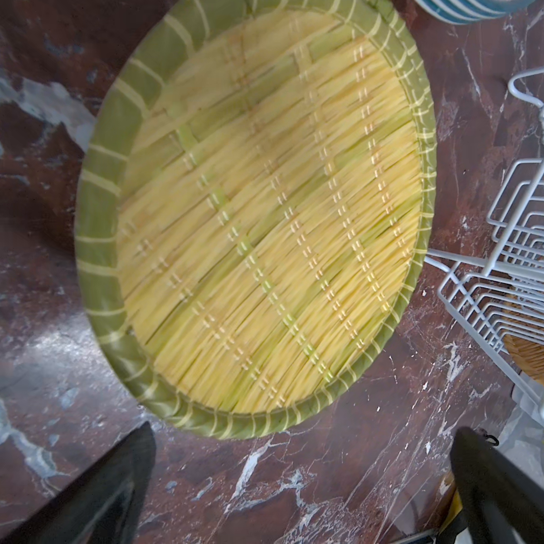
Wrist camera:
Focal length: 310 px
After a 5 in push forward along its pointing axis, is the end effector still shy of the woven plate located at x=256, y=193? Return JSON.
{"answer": false}

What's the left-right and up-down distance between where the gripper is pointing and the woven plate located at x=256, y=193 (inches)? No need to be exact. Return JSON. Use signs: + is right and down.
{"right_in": -1, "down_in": -2}

